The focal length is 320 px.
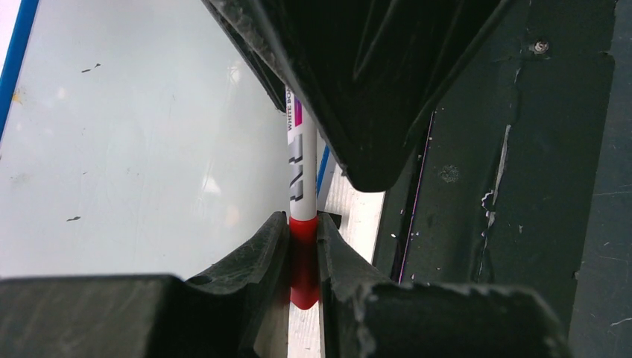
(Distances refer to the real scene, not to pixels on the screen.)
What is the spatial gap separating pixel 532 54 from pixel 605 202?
0.442 feet

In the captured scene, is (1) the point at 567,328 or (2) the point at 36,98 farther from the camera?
(1) the point at 567,328

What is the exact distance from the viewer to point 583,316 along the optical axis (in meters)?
0.251

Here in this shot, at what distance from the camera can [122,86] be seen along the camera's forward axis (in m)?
0.186

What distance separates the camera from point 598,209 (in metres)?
0.254

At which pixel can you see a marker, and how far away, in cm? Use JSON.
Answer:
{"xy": [301, 175], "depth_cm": 11.2}

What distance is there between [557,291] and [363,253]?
15.7 cm

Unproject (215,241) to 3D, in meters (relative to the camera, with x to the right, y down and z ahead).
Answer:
(-0.071, 0.042, 0.234)

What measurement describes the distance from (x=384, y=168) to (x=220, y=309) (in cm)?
5.5

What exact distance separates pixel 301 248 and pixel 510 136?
0.238 m

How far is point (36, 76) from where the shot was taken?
16.3 centimetres

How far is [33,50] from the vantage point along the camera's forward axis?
16.2 cm

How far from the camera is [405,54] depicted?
7.0 cm

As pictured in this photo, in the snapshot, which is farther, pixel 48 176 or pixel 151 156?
pixel 151 156

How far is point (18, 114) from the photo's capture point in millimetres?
162

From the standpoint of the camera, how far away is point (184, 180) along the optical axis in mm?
214

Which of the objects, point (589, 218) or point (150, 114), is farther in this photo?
point (589, 218)

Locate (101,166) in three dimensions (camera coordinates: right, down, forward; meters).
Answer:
(-0.124, -0.010, 0.186)
